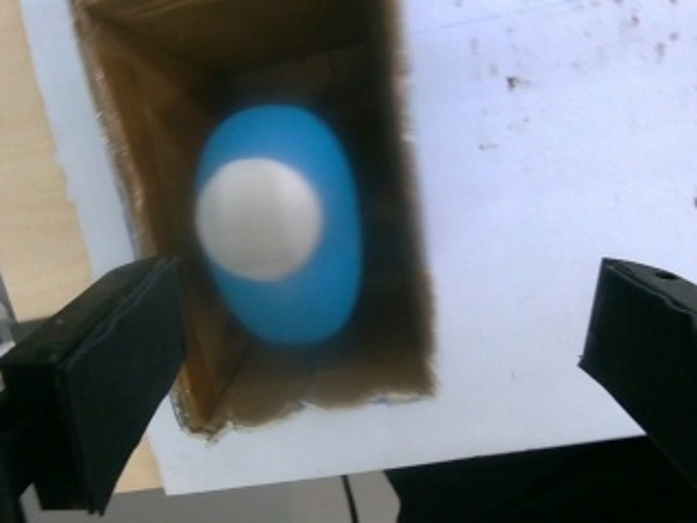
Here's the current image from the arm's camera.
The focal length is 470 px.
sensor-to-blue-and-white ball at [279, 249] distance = 5.0 inches
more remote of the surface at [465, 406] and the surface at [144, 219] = the surface at [465, 406]
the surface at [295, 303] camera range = 6.0 inches
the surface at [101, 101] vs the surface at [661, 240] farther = the surface at [661, 240]
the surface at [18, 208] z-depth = 13.6 inches
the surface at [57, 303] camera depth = 14.2 inches
